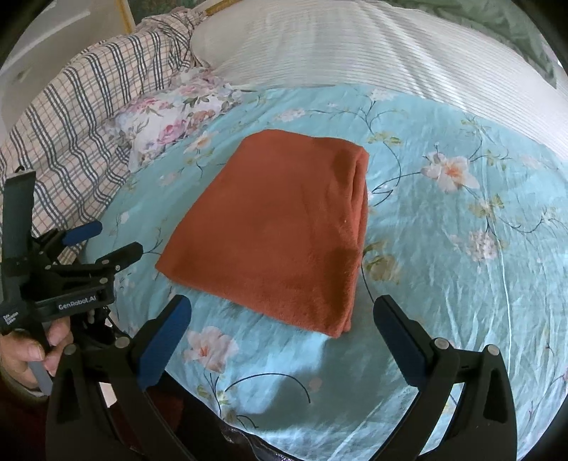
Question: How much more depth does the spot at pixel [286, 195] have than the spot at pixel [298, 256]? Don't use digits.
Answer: Five centimetres

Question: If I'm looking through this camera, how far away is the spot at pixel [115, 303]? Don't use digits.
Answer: Twenty-seven centimetres

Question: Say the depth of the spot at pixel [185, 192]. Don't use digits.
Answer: Thirty-nine centimetres

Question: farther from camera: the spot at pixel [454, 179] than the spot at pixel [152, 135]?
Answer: No

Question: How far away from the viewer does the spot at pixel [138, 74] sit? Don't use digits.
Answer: Forty-five centimetres

